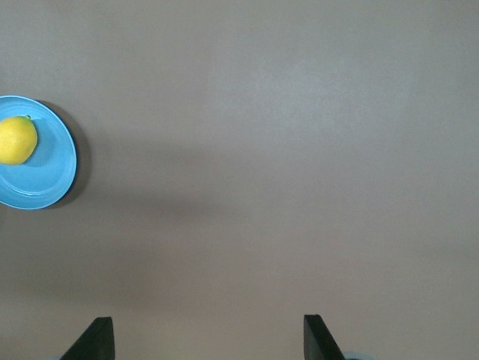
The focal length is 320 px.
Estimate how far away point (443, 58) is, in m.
0.518
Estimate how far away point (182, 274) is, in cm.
62.9
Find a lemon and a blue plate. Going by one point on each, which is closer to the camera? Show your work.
Lemon: pixel (12, 140), depth ≈ 51.8 cm
Blue plate: pixel (33, 184), depth ≈ 58.6 cm
Compare the depths: 51.8 < 58.6
Answer: lemon
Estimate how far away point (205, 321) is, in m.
0.653
